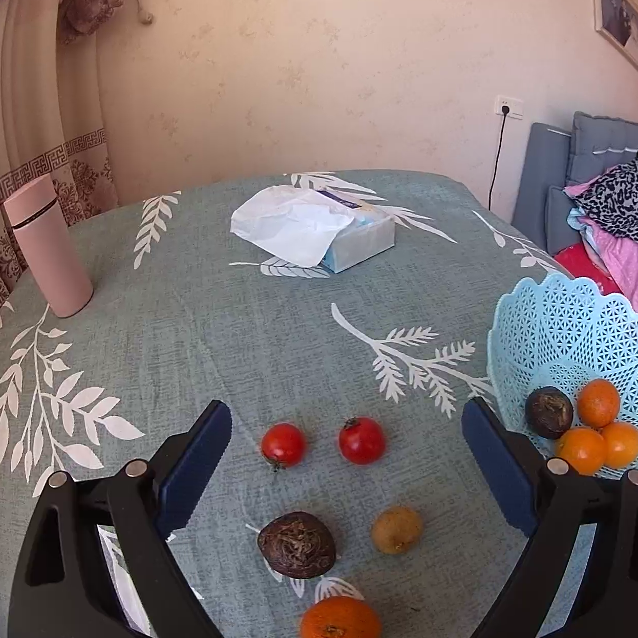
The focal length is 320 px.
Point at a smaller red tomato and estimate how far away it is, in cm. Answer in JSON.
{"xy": [362, 442], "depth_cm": 17.3}
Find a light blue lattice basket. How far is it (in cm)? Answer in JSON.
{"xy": [558, 334], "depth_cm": 24.3}
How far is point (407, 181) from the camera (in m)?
0.48
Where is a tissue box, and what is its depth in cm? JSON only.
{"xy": [370, 234], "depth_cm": 32.2}
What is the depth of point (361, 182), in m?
0.47
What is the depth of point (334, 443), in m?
0.19
